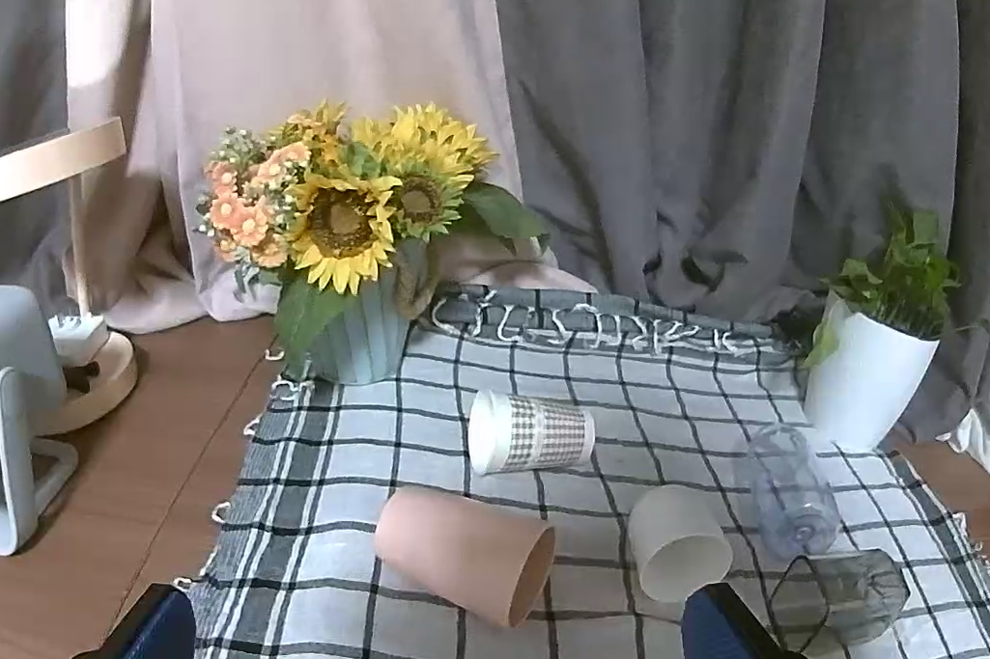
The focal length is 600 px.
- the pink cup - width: 65 mm
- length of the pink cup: 118 mm
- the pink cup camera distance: 348 mm
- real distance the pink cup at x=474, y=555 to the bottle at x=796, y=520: 258 mm
